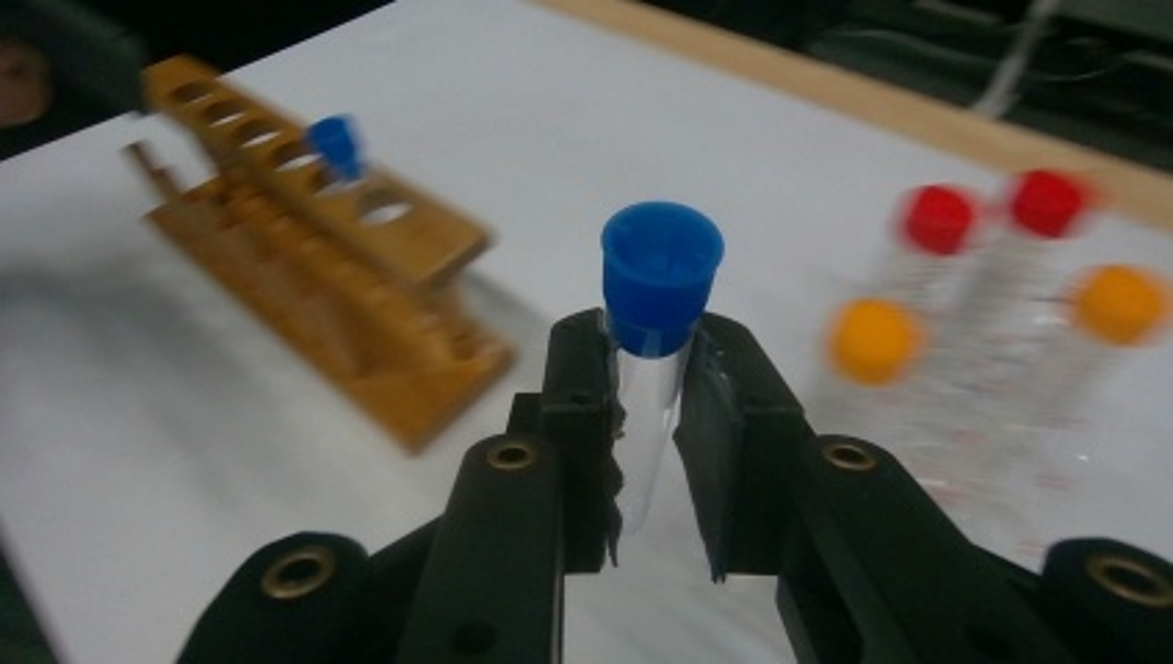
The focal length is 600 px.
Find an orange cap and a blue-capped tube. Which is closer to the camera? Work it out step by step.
Orange cap: pixel (872, 344), depth ≈ 14.4 cm
Blue-capped tube: pixel (662, 239), depth ≈ 7.0 cm
Depths: 7.0 < 14.4
Answer: blue-capped tube
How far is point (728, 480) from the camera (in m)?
0.078
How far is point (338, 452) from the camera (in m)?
0.265
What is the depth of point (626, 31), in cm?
55.6
